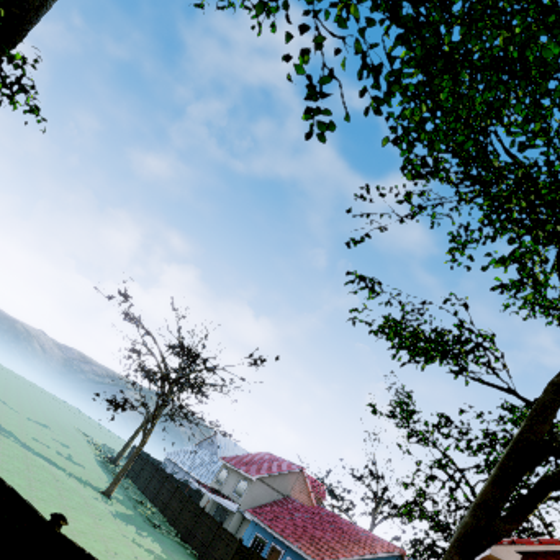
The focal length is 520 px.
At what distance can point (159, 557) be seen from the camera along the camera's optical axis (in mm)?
26521

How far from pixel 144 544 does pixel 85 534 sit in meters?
6.42

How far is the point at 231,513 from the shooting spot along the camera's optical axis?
48.9 m

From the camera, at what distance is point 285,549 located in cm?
3548

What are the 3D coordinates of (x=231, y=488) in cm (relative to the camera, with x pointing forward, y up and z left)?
(5177, -2045, 488)

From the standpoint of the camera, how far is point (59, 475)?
31148 millimetres

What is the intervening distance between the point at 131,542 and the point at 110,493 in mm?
10449

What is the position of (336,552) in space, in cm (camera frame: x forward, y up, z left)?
(3301, -1686, -341)

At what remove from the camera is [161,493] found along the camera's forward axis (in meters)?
44.3

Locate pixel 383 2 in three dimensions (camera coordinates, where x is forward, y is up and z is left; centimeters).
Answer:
(435, 232, -86)

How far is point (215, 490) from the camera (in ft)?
170

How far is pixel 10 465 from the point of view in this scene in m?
25.2

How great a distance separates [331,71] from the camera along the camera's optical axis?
3.58m

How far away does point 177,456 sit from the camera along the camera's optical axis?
72964 mm

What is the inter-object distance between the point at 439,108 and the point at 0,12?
771 cm
